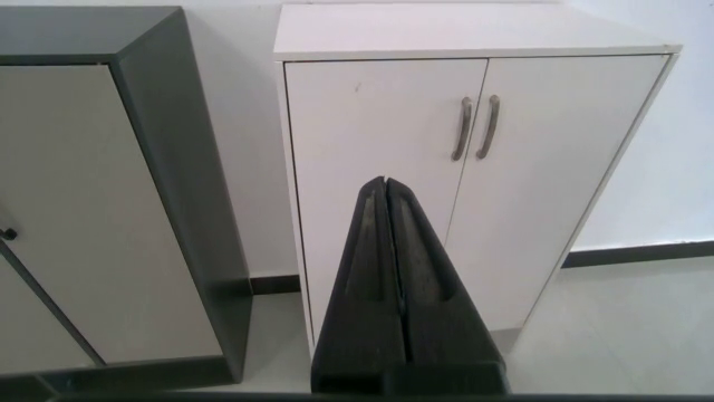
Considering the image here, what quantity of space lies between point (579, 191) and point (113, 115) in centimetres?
79.3

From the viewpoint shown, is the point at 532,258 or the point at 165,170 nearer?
the point at 165,170

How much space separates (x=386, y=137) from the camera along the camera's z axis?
0.571m

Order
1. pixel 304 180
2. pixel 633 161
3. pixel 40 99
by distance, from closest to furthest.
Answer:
pixel 40 99
pixel 304 180
pixel 633 161

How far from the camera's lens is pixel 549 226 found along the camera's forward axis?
75.6cm

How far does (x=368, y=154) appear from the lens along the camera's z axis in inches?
23.16

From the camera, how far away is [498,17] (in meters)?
0.622

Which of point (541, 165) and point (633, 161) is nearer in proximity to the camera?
point (541, 165)

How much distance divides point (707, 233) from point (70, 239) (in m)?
1.945

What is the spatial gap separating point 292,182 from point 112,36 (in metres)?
0.320

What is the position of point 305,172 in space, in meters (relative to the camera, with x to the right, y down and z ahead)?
(-0.083, -0.054, 0.598)

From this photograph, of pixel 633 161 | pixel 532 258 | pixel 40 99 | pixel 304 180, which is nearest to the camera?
pixel 40 99

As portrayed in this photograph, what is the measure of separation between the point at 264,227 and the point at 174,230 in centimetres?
38.5

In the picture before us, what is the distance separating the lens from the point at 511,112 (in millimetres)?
566

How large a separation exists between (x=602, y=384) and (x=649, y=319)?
333mm

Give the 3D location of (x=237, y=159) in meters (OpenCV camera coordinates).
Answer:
(-0.275, -0.108, 0.840)

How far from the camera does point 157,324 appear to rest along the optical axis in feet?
2.389

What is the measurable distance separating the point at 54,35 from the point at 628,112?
2.877 ft

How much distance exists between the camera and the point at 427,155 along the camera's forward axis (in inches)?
23.81

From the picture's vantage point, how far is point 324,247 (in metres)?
0.728

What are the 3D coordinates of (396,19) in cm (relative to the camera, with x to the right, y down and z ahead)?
(6.8, -30.6, 59.2)

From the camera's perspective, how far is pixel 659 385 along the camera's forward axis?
1.024 meters

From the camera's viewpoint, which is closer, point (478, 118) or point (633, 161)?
point (478, 118)
